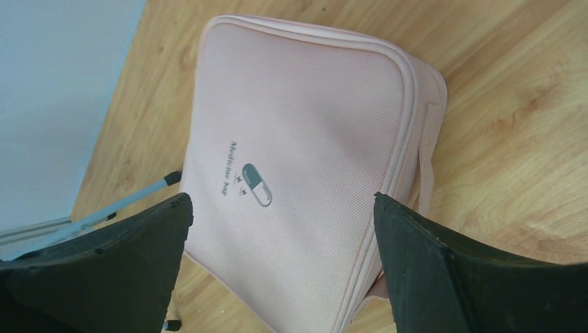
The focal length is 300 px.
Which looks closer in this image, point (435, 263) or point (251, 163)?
point (435, 263)

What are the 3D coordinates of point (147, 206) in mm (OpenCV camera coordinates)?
(-285, 82, 588)

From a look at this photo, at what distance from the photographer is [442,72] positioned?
0.807ft

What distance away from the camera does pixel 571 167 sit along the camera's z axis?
20.4 cm

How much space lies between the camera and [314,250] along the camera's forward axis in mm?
225

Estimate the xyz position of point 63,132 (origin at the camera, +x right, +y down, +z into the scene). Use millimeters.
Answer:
(-499, -70, 646)

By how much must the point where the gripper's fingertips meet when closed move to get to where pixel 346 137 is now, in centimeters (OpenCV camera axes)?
(4.3, -3.7, 5.1)

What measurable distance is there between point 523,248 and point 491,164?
6.8 centimetres

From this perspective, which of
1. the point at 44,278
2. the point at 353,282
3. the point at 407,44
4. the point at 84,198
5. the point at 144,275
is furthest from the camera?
the point at 84,198

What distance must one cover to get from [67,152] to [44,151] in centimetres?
4.5

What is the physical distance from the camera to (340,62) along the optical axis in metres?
0.199

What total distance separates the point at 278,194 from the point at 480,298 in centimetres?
18.3

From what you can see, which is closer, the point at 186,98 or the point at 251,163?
the point at 251,163

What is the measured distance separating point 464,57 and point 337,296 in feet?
0.690

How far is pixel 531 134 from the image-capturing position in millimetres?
215

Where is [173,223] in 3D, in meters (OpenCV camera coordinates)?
(-0.050, 0.025, 0.126)

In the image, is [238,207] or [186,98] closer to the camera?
[238,207]

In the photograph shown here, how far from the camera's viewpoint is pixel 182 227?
13.7 cm

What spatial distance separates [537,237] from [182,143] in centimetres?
46.2

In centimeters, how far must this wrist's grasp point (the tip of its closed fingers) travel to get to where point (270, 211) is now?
9.9

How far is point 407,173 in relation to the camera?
0.197 m

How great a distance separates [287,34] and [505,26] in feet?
0.529

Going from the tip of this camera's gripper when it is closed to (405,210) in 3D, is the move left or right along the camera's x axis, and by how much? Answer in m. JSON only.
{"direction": "right", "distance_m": 0.049}

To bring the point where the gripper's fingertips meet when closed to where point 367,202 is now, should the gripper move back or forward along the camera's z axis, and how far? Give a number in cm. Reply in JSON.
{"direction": "forward", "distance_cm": 4.6}

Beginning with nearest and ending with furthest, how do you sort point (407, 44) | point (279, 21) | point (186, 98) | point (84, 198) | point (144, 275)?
point (144, 275) < point (279, 21) < point (407, 44) < point (186, 98) < point (84, 198)

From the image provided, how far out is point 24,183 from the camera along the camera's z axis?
71.0 centimetres

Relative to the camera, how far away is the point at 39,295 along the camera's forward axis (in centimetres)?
6.1
